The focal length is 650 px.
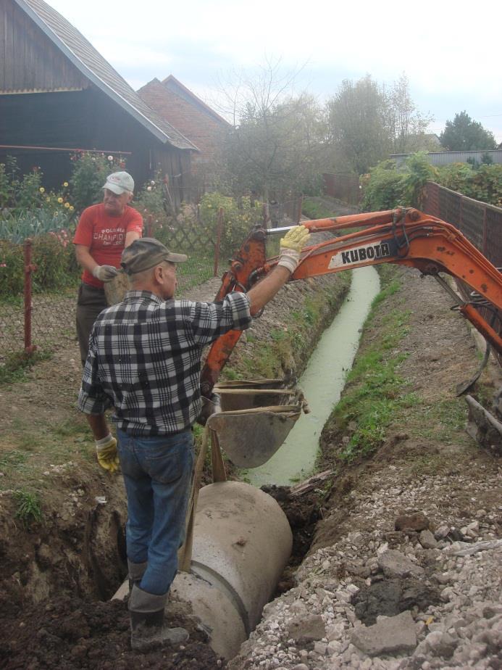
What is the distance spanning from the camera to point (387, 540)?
14.1ft

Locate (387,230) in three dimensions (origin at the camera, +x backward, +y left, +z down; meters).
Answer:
(-5.14, -1.07, -0.82)

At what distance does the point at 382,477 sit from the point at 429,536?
1328mm

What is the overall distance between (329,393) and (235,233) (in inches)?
284

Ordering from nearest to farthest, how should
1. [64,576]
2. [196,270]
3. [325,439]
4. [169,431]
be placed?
[169,431] < [64,576] < [325,439] < [196,270]

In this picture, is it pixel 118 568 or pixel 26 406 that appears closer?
pixel 118 568

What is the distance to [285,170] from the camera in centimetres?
2427

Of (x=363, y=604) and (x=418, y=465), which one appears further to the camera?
(x=418, y=465)

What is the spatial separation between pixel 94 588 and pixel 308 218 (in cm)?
2757

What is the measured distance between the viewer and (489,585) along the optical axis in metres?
3.39

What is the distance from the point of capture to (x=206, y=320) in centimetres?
303

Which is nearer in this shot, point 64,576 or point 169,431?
point 169,431

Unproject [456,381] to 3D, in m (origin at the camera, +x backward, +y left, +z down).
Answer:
(-7.42, -2.34, 0.53)

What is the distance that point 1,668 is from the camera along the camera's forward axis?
326 centimetres

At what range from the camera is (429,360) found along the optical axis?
8719mm

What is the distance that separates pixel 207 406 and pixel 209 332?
1611mm

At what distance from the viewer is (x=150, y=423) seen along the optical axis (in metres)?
3.13

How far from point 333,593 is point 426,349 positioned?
6.03 m

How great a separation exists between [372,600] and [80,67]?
625 inches

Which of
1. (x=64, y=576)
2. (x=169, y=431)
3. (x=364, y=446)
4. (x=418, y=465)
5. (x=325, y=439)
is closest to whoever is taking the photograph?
(x=169, y=431)

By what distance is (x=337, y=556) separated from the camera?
4.29 m

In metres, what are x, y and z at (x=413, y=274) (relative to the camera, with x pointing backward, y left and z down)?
(-15.51, -3.87, -1.44)

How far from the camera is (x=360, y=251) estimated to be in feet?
16.6
